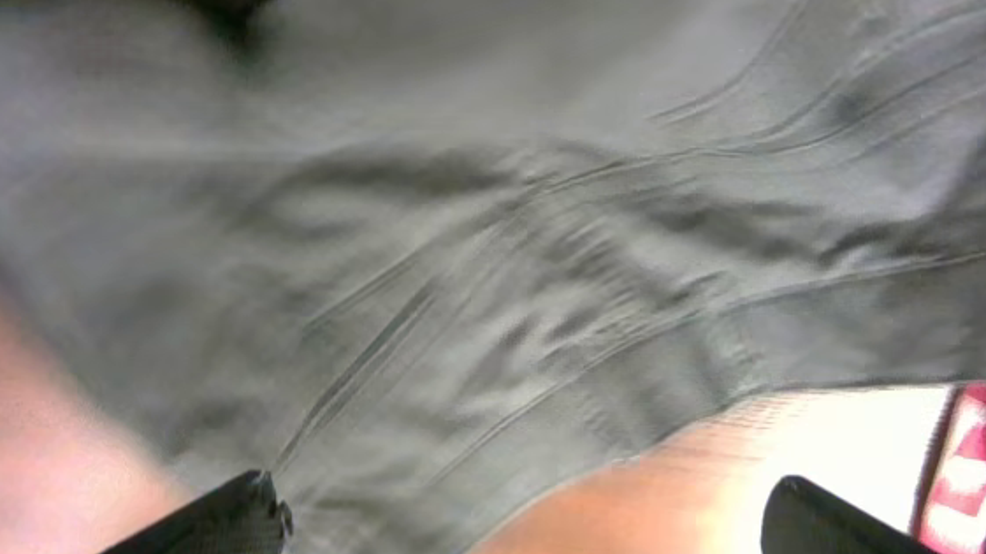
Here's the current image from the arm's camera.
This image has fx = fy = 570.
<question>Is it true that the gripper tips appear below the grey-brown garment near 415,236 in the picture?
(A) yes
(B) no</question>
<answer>(A)</answer>
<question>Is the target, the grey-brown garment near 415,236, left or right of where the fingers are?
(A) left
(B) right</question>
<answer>(A)</answer>
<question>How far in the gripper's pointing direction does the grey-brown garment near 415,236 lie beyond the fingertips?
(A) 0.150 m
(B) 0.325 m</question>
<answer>(A)</answer>
